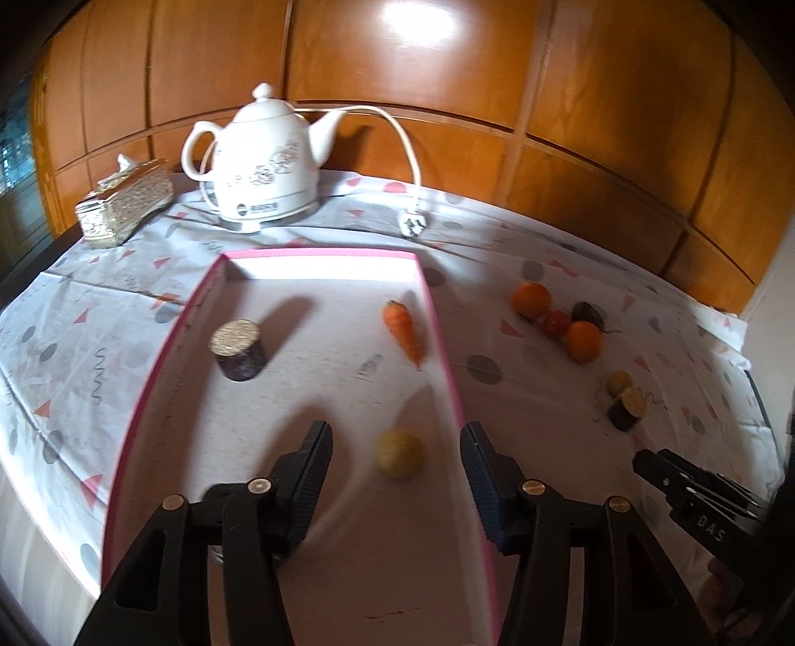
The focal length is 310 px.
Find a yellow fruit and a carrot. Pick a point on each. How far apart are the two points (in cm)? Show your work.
Yellow fruit: at (400, 453), depth ≈ 15.0 cm
Carrot: at (404, 329), depth ≈ 22.0 cm
Offset across the image ≈ 6.7 cm
Depth offset = 22.0 - 15.0 = 7.0 cm
Straight-line distance = √(offset across the image² + depth offset²) = √(6.7² + 7.0²) = 9.7 cm
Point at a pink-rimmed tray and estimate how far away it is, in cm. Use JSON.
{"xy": [348, 331], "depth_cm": 23.0}
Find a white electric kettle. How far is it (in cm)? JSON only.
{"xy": [266, 162], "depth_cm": 28.9}
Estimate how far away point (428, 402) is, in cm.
19.6
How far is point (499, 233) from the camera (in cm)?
40.8
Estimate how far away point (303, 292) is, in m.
0.257
